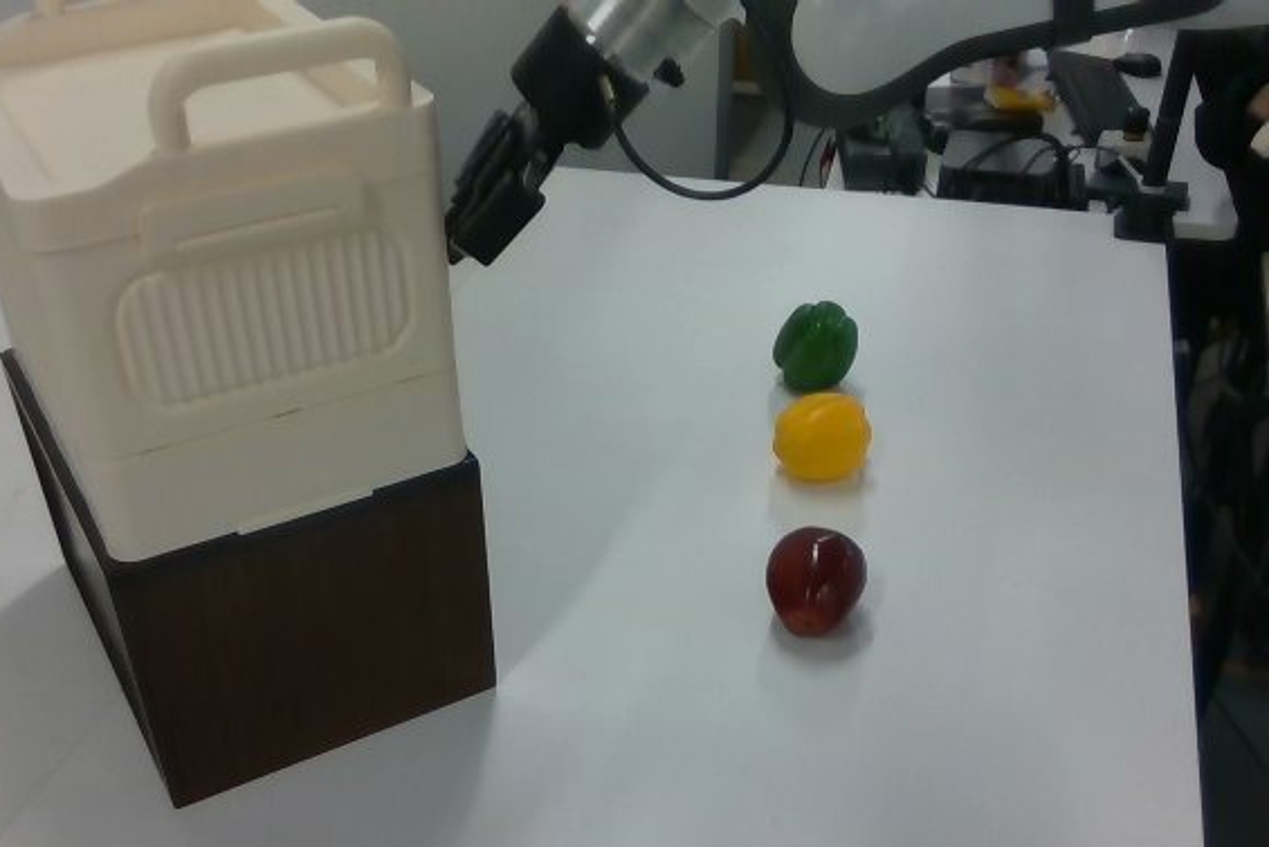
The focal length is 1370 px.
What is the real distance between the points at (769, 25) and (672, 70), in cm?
10.7
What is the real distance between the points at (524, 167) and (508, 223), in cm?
3.5
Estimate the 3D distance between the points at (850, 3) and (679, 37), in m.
0.13
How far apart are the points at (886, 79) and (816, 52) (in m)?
0.04
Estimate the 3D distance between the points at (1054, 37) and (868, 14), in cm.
10.4
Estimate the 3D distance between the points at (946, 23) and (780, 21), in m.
0.09
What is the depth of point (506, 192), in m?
0.83
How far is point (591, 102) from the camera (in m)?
0.83
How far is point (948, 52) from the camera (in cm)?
72.2
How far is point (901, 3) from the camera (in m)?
0.70
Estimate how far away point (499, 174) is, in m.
0.86
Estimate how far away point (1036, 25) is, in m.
0.72
